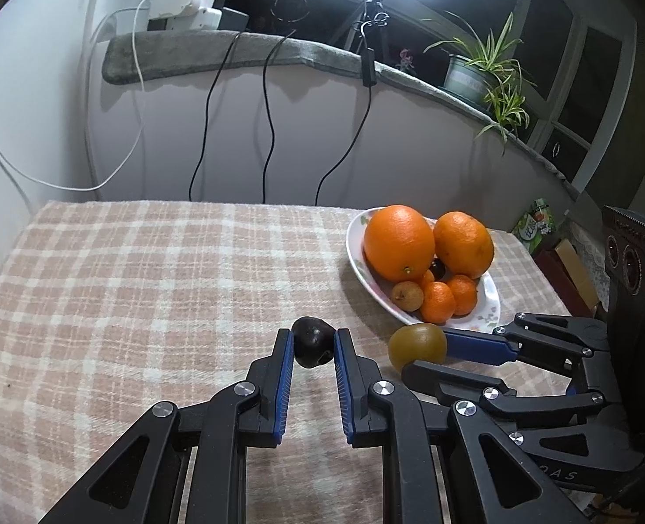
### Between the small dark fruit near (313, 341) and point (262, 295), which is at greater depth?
Point (262, 295).

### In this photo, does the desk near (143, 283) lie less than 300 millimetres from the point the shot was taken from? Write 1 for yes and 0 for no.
1

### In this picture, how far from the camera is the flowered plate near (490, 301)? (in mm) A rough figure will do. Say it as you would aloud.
Two hundred forty-four millimetres.

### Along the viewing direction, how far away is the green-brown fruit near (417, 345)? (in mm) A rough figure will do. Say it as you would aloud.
One hundred twenty-nine millimetres.

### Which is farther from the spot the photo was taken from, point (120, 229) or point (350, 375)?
Point (120, 229).

